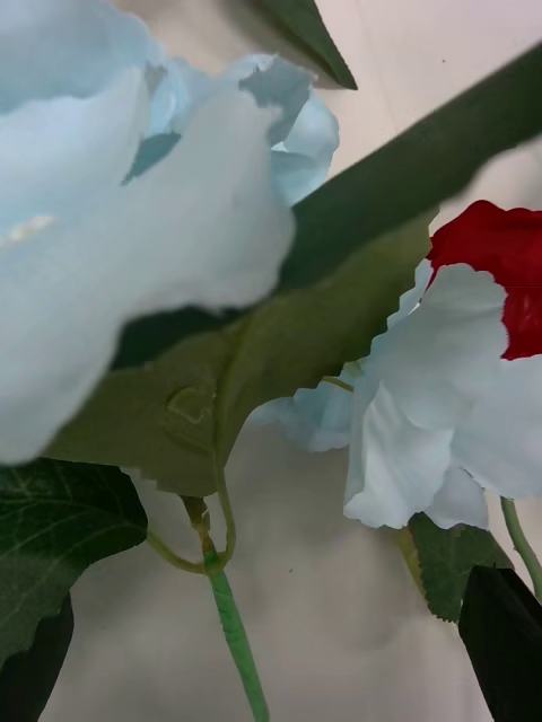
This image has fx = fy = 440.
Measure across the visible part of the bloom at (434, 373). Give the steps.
Physical span ≈ 8.5 cm
Edges: (434, 236), (434, 520)
Apparent span = 520 - 236 = 284 px
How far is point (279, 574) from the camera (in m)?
0.145
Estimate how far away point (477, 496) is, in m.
0.106
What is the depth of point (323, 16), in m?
0.195
